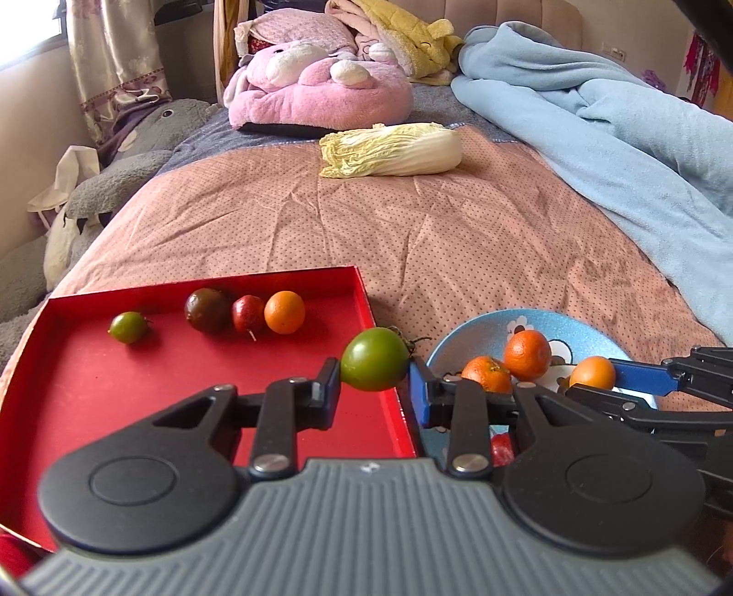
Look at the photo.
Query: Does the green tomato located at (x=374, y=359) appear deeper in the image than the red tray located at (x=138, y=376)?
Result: no
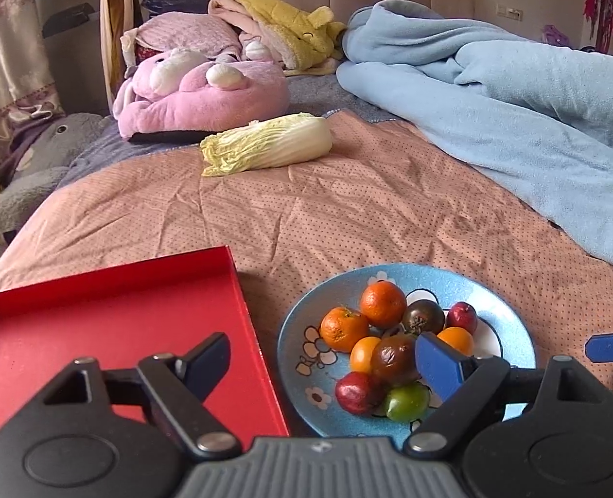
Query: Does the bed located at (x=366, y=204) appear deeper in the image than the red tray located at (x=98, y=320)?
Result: yes
